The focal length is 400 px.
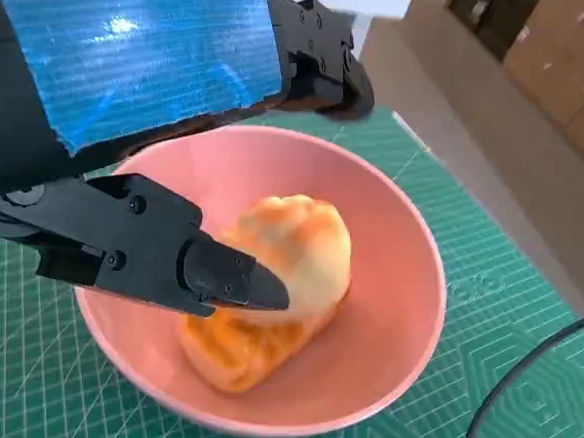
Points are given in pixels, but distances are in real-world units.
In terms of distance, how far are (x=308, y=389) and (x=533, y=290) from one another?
0.872ft

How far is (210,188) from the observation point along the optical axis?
28.2cm

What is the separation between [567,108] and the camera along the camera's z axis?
2200 mm

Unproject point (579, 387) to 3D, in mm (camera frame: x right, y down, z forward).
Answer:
(226, 132, 315)

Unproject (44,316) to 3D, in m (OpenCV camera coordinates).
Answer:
(-0.165, 0.065, 0.267)

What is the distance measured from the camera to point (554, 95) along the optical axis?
2.282 meters

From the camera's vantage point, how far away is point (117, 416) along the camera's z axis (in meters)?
0.237

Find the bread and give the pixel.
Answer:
(281, 271)

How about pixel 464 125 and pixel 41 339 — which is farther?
pixel 464 125

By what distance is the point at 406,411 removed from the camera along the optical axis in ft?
0.896

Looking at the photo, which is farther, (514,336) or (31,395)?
(514,336)

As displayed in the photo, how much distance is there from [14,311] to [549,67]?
2.833 m

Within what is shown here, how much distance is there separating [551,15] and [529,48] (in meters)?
0.204

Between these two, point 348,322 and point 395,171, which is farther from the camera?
point 395,171

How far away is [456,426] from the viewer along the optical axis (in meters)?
0.274

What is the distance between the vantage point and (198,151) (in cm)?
27.0

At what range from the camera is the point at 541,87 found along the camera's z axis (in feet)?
7.775

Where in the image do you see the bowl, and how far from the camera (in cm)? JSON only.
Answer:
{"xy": [395, 302], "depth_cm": 24.6}

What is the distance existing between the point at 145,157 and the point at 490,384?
0.959 feet
